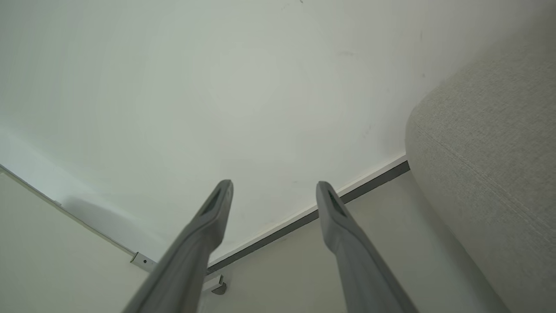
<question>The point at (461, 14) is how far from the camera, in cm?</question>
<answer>47.1 centimeters</answer>
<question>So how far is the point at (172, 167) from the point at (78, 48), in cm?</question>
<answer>41.7 centimeters</answer>
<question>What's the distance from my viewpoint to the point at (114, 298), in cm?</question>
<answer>71.8 centimeters</answer>
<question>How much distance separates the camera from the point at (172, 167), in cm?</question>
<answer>76.2 centimeters</answer>
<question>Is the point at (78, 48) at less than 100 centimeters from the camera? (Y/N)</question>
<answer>Y</answer>
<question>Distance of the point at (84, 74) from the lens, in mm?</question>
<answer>592 millimeters</answer>
